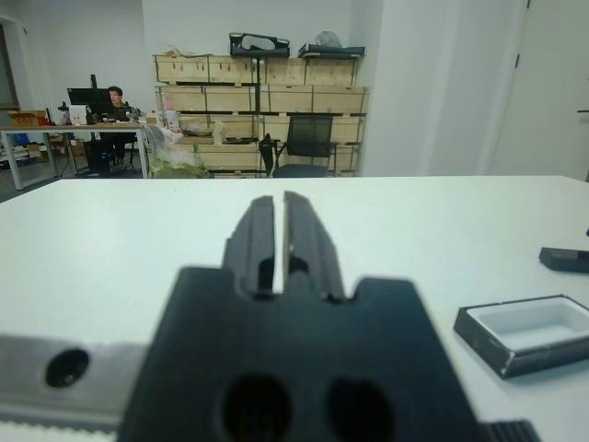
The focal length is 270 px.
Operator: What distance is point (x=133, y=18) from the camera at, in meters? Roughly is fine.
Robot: 3.0
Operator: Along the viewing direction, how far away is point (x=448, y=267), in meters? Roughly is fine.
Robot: 0.3
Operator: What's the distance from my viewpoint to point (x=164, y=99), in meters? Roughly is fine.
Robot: 2.4
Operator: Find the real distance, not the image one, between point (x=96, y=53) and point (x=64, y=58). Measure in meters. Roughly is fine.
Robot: 0.4
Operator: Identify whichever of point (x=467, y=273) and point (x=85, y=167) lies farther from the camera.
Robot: point (x=85, y=167)
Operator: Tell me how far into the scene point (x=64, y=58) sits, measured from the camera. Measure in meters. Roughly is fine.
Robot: 3.1
